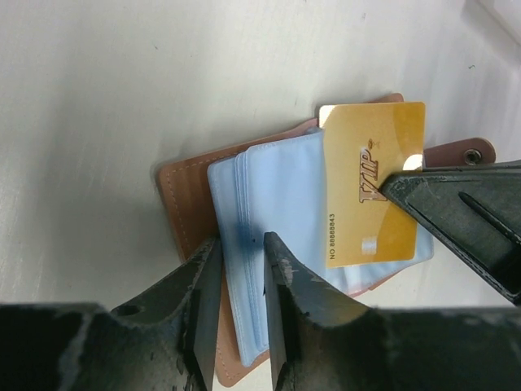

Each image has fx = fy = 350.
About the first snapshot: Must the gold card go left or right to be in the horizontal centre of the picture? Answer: left
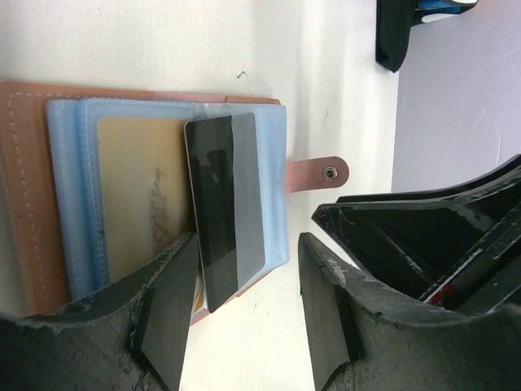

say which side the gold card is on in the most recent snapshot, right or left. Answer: left
